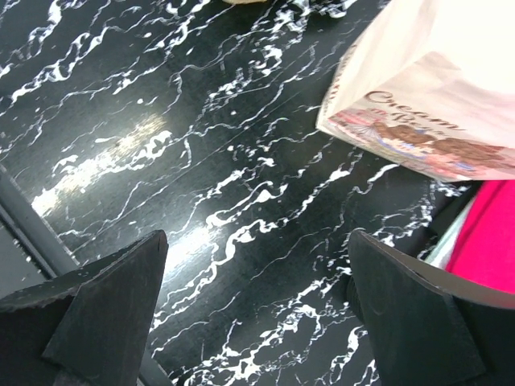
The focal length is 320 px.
Does aligning the hand with the pink cloth located at (x=484, y=253) involve moving right?
Yes

Does aligning the hand with the paper bag located at (x=421, y=96) involve moving right?
Yes

Does the TCP fall short of the paper bag located at (x=421, y=96) after 2in along its heading?
Yes

In the direction the gripper is pointing, how far off is the pink cloth located at (x=484, y=253) (inches)?
~4.8in

